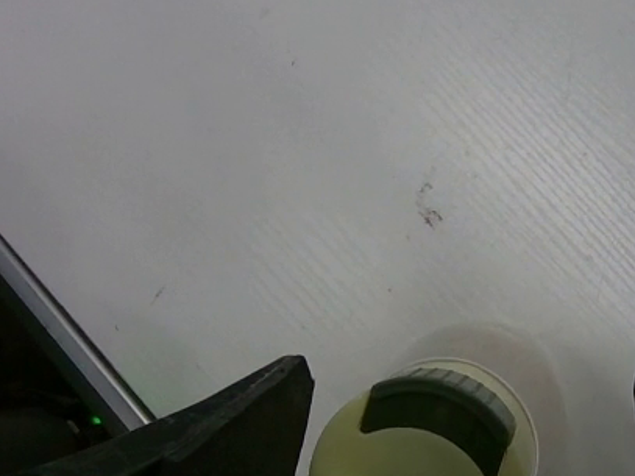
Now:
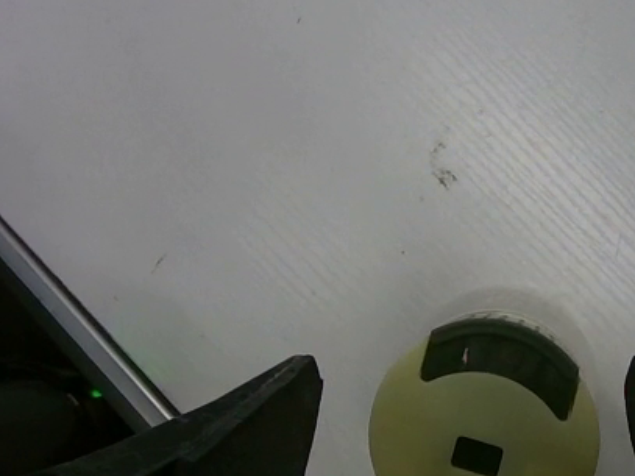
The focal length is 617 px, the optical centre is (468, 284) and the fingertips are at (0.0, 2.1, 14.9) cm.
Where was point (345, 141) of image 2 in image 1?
[336, 180]
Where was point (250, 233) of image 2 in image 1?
[243, 267]
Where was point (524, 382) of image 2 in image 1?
[457, 441]
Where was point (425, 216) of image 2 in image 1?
[411, 254]
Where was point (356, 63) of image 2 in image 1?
[348, 105]
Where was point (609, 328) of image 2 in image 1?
[584, 368]
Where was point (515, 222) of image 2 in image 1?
[498, 262]
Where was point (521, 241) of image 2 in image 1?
[504, 280]
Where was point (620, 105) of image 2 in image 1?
[604, 148]
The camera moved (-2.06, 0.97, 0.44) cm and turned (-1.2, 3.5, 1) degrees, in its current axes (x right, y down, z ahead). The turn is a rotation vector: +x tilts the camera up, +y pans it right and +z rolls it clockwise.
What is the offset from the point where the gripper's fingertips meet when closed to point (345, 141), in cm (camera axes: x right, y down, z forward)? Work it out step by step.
Same point in image 1: (336, 180)
Lens distortion: small
Corrected for the turn = (336, 180) rotated by (1.2, -3.5, -1) degrees = (293, 168)
Parallax in x = 293 - 345 = -52 px
Pixels from centre = 293 - 468 = -175 px
Depth = (focal length × move right - pixels from centre × move ahead) / parallax = (617 × (-2.06) - (-175) × 0.44) / (-52) = (-1271.02 - (-77)) / (-52) = -1194.02 / (-52) = 23.0 cm
Right of the camera = (x - centre x) × depth / focal length = (345 - 468) × 23.0 / 617 = -4.6 cm
Down from the camera = (y - centre y) × depth / focal length = (141 - 284) × 23.0 / 617 = -5.3 cm
From the fingertips = (right, down, depth) - fingertips = (-4.6, -5.3, 23.0) - (0.0, 2.1, 14.9) = (-4.6, -7.4, 8.1) cm
Between the fingers? no
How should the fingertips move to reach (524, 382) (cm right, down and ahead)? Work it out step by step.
Same point in image 1: (457, 441)
Lens distortion: small
Corrected for the turn = (457, 441) rotated by (1.2, -3.5, -1) degrees = (422, 428)
Parallax in x = 422 - 524 = -102 px
Pixels from centre = 422 - 468 = -46 px
Depth = (focal length × move right - pixels from centre × move ahead) / parallax = (617 × (-2.06) - (-46) × 0.44) / (-102) = (-1271.02 - (-20.24)) / (-102) = -1250.78 / (-102) = 12.3 cm
Right of the camera = (x - centre x) × depth / focal length = (524 - 468) × 12.3 / 617 = 1.1 cm
Down from the camera = (y - centre y) × depth / focal length = (382 - 284) × 12.3 / 617 = 2.0 cm
From the fingertips = (right, down, depth) - fingertips = (1.1, 2.0, 12.3) - (0.0, 2.1, 14.9) = (1.1, -0.1, -2.6) cm
Between the fingers? no
